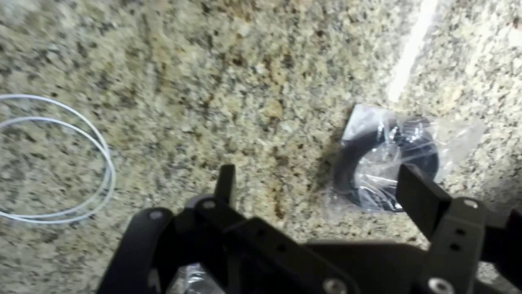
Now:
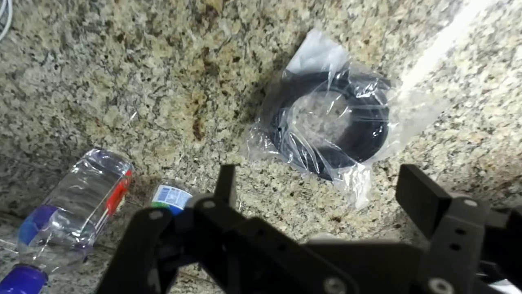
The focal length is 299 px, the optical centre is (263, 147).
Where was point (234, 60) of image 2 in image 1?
[299, 148]
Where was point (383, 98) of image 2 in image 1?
[428, 134]
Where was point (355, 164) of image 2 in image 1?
hidden
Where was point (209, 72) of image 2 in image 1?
[280, 164]
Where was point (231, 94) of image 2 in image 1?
[301, 174]
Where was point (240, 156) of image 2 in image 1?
[319, 218]
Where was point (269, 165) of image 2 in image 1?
[345, 216]
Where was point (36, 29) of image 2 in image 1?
[133, 183]
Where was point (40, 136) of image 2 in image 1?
hidden
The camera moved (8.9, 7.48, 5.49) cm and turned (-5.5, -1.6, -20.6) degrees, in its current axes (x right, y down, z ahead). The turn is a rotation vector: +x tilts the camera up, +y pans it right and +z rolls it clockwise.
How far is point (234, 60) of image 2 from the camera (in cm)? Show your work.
Match in image 1: (299, 148)
Lens distortion: small
Without the rotation = (299, 148) rotated by (5.5, 1.6, 20.6) degrees = (310, 134)
Parallax in x = 310 - 234 = 76 px
Pixels from centre = 310 - 263 = 47 px
Depth = (focal length * move right - pixels from centre * move ahead) / parallax = (299 * 8.9 - 47 * 5.49) / 76 = (2661.1 - 258.03) / 76 = 2403.07 / 76 = 31.6 cm
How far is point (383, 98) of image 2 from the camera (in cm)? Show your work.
Match in image 1: (428, 134)
Lens distortion: small
Without the rotation = (428, 134) rotated by (5.5, 1.6, 20.6) degrees = (438, 167)
Parallax in y = 167 - 98 = 69 px
Pixels from centre = 167 - 147 = 20 px
Depth = (focal length * move down - pixels from centre * move ahead) / parallax = (299 * 7.48 - 20 * 5.49) / 69 = (2236.52 - 109.8) / 69 = 2126.72 / 69 = 30.8 cm
